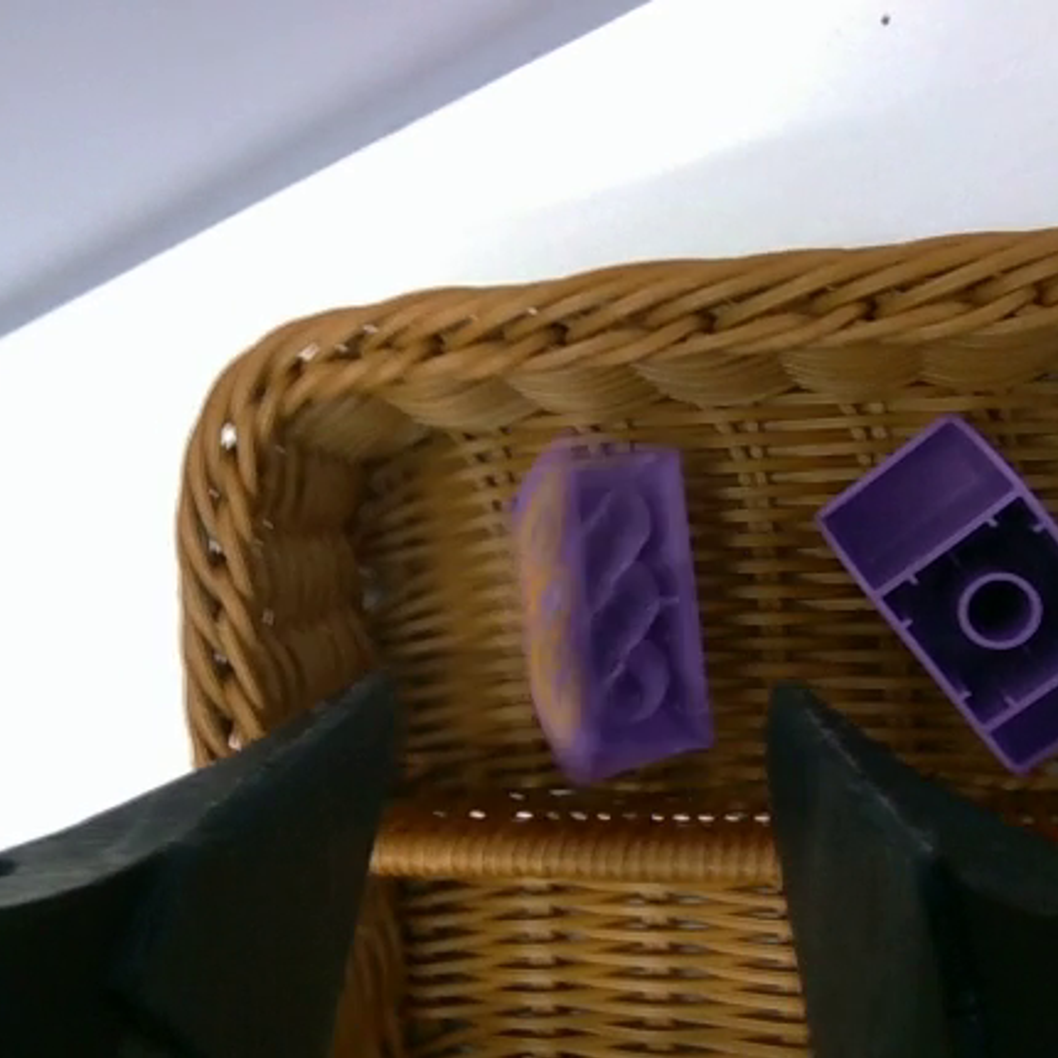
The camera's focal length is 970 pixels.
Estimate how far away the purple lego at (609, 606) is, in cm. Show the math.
Physical size ≈ 3.6 cm
Edges: (521, 616), (697, 597)
Apparent size = √((697 - 521)² + (616 - 597)²) = 177 px
Depth = focal length × physical size / apparent size = 970 × 3.6 / 177 = 19.7 cm
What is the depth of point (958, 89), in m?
0.202
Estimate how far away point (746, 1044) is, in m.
0.220
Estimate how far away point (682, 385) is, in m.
0.190
